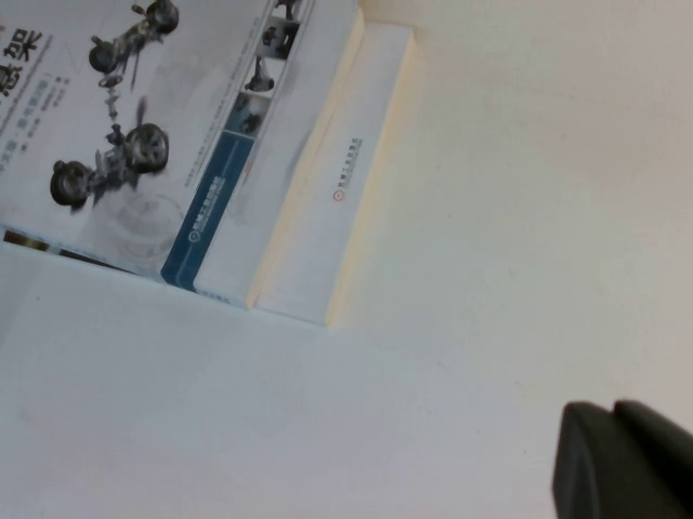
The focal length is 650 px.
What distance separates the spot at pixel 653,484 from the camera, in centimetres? 8.7 cm.
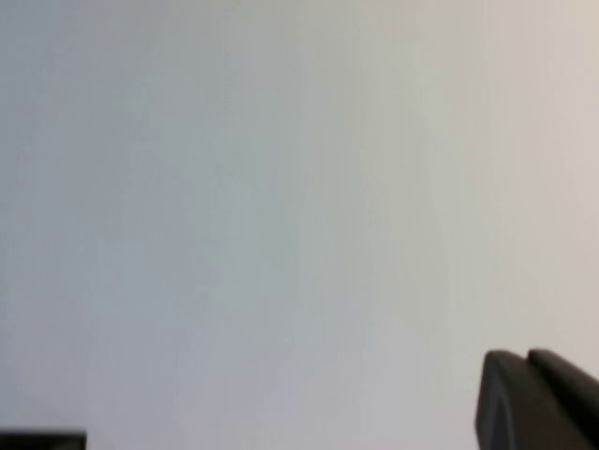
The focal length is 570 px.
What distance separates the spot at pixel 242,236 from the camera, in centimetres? 51.5 cm.
